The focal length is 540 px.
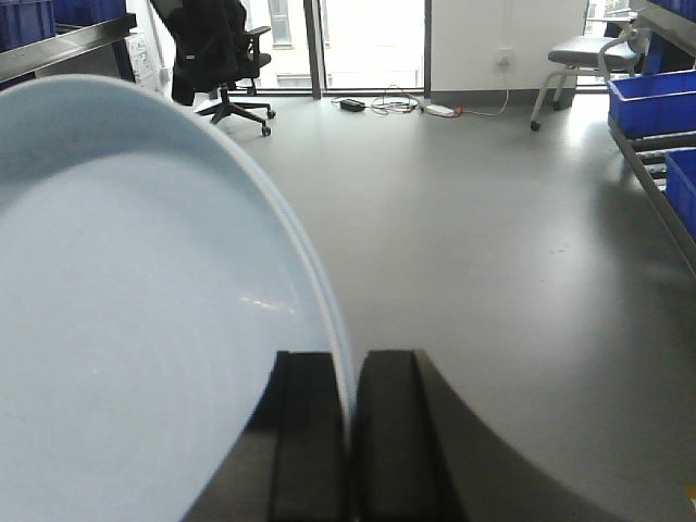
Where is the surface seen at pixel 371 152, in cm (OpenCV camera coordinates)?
(13.6, -51.9, 310.4)

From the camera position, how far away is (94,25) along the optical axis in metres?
2.635

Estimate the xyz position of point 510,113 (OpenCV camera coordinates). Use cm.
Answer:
(107.0, -84.8, 355.0)

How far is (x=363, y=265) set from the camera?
2.058 metres

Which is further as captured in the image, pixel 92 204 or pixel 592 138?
pixel 592 138

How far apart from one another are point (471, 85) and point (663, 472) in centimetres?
296.2

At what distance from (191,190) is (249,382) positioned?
5.8 cm

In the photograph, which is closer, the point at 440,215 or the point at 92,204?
the point at 92,204

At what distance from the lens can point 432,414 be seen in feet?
0.281

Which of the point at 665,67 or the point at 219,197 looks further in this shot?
the point at 665,67

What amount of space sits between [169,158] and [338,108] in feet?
12.878

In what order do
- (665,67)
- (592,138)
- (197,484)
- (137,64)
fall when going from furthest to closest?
1. (137,64)
2. (592,138)
3. (665,67)
4. (197,484)

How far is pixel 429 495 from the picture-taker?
75 mm

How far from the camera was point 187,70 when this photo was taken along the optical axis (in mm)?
3294

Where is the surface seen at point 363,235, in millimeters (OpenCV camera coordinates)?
(67, -29, 2267)

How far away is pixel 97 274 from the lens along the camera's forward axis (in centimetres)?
15.9

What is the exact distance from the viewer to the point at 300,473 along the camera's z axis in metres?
0.078

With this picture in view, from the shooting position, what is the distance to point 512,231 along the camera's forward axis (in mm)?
2225

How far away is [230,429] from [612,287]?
1942mm

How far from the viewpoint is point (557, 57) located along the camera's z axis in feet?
10.147

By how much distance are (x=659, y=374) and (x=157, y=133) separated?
166.1cm

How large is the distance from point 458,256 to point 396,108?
79.56 inches

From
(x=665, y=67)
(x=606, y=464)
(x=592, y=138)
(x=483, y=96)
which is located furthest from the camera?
(x=483, y=96)
